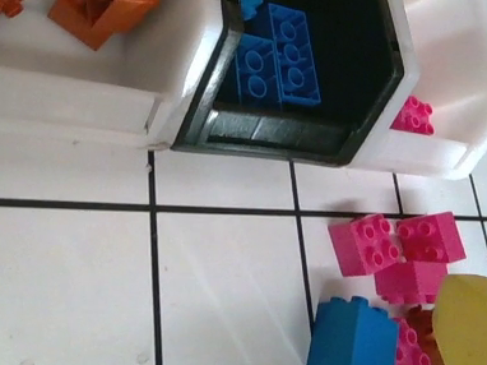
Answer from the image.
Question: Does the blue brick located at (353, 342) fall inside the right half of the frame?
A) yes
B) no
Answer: A

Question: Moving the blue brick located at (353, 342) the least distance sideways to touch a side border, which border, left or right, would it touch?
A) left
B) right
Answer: B

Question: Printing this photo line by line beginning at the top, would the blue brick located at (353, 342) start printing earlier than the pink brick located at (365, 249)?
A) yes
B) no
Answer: B

